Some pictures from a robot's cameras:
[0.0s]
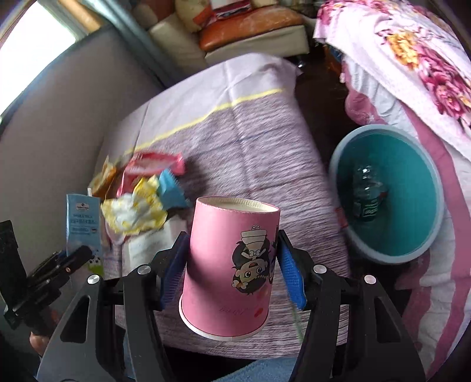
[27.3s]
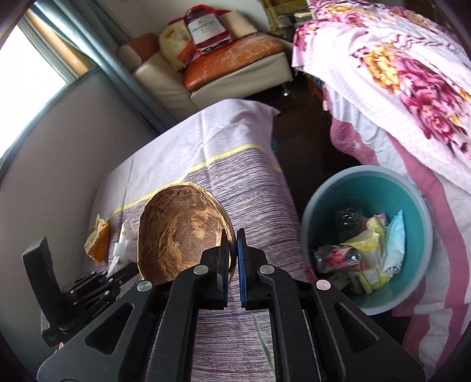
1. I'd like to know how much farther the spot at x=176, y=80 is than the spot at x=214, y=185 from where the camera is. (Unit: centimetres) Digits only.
61.9
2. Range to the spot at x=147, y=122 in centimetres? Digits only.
105.9
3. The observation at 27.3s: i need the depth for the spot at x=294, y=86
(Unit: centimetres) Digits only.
112.8
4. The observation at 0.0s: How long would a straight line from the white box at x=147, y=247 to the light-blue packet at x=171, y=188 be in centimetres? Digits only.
9.2
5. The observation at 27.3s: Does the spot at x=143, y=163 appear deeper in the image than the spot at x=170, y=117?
no
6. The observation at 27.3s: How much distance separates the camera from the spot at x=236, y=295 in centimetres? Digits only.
19.6
